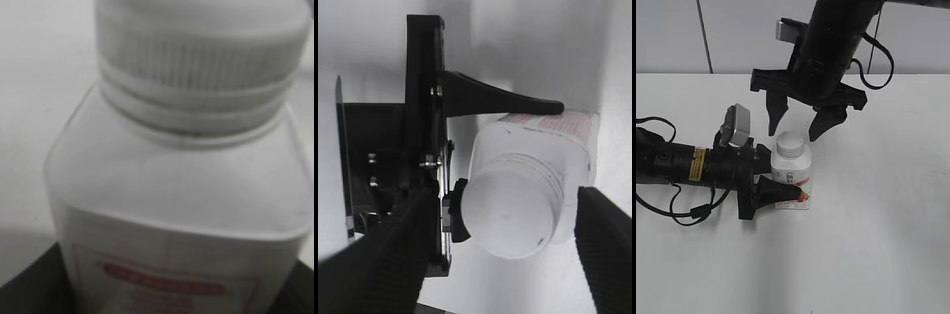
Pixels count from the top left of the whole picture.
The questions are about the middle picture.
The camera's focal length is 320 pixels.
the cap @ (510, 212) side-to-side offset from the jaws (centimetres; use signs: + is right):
+0.2
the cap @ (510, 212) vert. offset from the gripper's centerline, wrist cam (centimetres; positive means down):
+0.1
